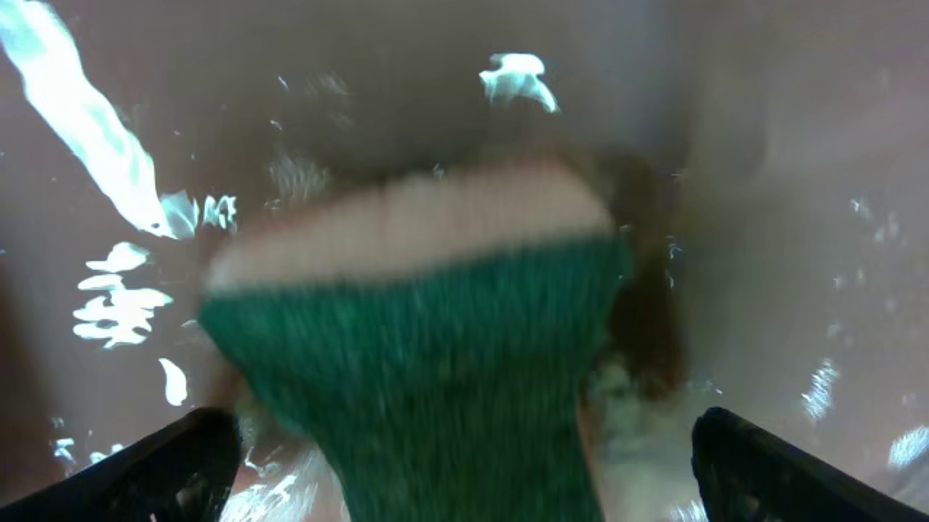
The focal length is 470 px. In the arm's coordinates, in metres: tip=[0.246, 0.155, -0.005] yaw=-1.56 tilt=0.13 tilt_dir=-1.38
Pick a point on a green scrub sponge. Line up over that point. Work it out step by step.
Green scrub sponge: at (423, 348)
Where the gripper would land: (461, 428)
Offset right in the image ≈ -0.008 m
Offset up in the image ≈ 0.027 m
Image right, in the arm's axes = (cos(yaw), sin(yaw)) = (cos(-1.56), sin(-1.56)) = (0.011, -1.000)
Image up, in the arm's axes = (-sin(yaw), cos(yaw)) = (1.000, 0.011)
Move = offset right * image right + offset up * image up = -0.008 * (0.011, -1.000) + 0.027 * (1.000, 0.011) = (0.027, 0.008) m
Target = tip + move = (0.246, 0.155) + (0.027, 0.008) = (0.273, 0.163) m
Length of the move = sqrt(0.027^2 + 0.008^2) = 0.028 m
Already lined up (within 0.02 m)? 0.028 >= 0.02, so no
